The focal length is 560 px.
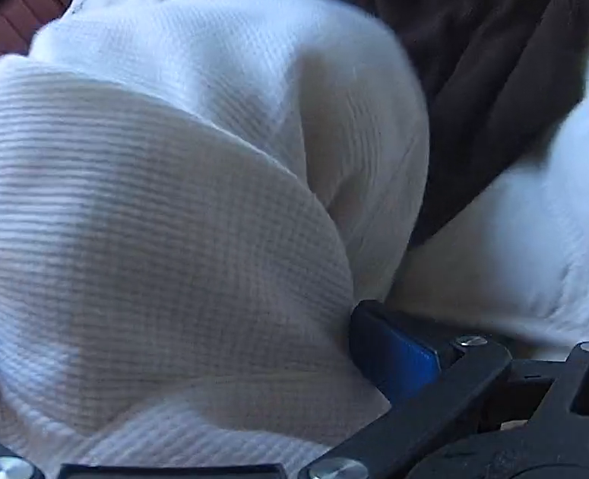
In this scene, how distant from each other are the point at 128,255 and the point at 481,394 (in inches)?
2.45

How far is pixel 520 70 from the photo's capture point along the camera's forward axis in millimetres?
184

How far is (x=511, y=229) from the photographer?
0.171 m

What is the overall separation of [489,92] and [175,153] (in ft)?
0.450

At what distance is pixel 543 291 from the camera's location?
15.4 cm

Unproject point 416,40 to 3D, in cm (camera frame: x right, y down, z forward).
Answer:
(5.1, -7.6, 21.3)

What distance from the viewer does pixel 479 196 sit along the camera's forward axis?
0.187m

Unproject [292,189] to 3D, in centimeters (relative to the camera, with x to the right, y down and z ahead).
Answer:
(0.0, -1.0, 11.0)

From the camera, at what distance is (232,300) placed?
103 millimetres

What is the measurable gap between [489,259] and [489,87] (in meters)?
0.063

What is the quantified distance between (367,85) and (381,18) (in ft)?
0.352

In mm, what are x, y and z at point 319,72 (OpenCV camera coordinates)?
(6, -37, 125)

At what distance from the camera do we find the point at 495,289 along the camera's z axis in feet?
0.551

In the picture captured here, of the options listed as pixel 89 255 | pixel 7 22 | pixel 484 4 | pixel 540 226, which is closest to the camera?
pixel 89 255

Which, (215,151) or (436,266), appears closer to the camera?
(215,151)

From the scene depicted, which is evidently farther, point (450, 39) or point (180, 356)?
point (450, 39)

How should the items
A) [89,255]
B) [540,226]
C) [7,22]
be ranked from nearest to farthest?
[89,255], [540,226], [7,22]

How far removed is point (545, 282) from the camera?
155mm

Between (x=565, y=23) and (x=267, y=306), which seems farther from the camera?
(x=565, y=23)

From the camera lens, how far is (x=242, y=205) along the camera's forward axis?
0.104m

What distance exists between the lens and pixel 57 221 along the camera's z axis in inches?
3.59

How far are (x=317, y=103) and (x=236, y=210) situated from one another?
36 mm

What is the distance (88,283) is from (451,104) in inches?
5.95
